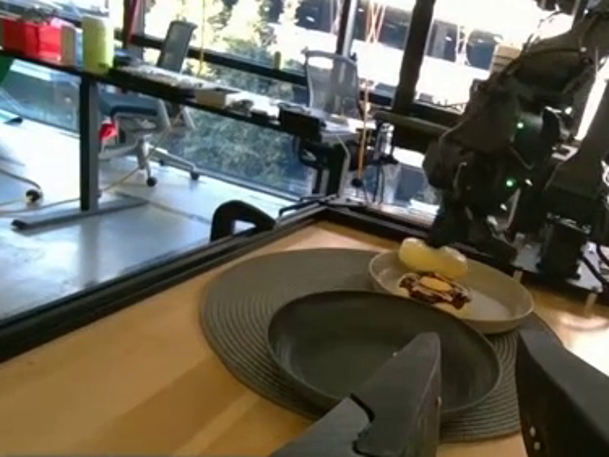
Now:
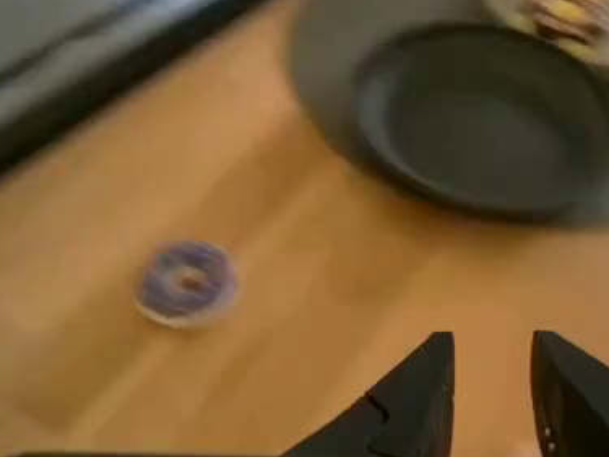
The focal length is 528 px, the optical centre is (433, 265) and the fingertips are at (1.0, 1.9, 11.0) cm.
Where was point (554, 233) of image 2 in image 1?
[453, 444]
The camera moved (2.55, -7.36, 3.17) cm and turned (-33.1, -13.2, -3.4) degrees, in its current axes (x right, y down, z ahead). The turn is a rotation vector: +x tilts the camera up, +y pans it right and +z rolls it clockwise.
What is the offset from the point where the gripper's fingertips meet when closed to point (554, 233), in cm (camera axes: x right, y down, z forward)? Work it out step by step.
In image 1: (453, 444)
Lens distortion: small
With the camera's turn undone = (453, 444) rotated by (33.1, 13.2, 3.4) degrees = (578, 134)
Parallax in y = 134 - 233 = -99 px
Pixels from centre = 134 - 265 = -131 px
Depth = (focal length * move down - pixels from centre * move ahead) / parallax = (528 * (-7.36) - (-131) * 3.17) / (-99) = (-3886.08 - (-415.27)) / (-99) = -3470.81 / (-99) = 35.1 cm
Right of the camera = (x - centre x) * depth / focal length = (554 - 433) * 35.1 / 528 = 8.0 cm
Down from the camera = (y - centre y) * depth / focal length = (233 - 265) * 35.1 / 528 = -2.1 cm
Offset = (right, down, depth) - fingertips = (8.0, -2.1, 35.1) - (1.0, 1.9, 11.0) = (7.0, -4.0, 24.1) cm
Between the fingers? no
